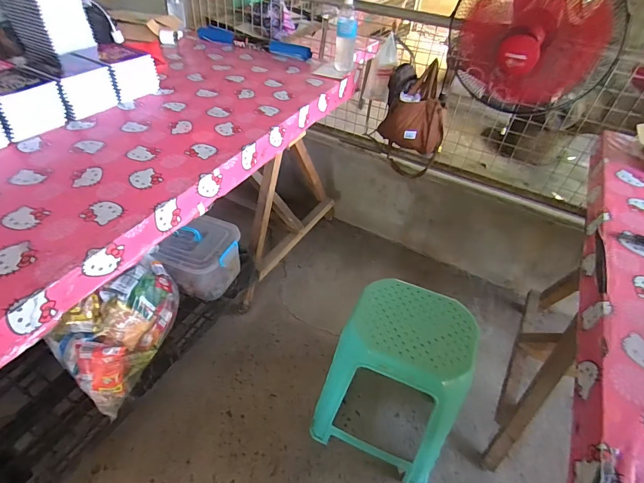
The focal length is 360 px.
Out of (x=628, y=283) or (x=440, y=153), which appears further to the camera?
(x=440, y=153)

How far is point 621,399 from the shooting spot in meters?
0.549

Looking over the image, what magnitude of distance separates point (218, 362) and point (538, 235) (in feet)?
4.958

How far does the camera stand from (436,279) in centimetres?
187.6

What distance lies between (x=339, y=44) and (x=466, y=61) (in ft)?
1.664

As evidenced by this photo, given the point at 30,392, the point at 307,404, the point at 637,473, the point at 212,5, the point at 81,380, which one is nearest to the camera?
the point at 637,473

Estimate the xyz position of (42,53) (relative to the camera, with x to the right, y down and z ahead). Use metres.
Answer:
(-0.946, -0.636, 1.208)

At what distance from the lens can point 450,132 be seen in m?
1.603

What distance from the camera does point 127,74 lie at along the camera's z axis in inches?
46.31

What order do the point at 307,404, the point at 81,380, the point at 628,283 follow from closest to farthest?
the point at 628,283
the point at 81,380
the point at 307,404

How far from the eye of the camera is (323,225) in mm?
2168

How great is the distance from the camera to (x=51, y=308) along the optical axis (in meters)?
0.670

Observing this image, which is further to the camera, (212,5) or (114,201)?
(212,5)

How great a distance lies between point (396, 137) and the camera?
1535mm

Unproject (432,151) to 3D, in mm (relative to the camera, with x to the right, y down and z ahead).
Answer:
(477, -389, 1545)

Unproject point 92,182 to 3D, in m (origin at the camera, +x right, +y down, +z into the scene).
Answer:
(-0.569, -0.147, 0.887)

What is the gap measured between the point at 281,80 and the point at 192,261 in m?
0.808

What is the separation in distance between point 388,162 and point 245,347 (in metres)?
1.128

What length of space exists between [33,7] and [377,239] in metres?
1.730

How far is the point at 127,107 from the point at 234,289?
2.434 ft

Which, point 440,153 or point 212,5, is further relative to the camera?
point 212,5

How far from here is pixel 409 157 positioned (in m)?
1.708

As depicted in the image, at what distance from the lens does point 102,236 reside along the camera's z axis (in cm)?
74.4
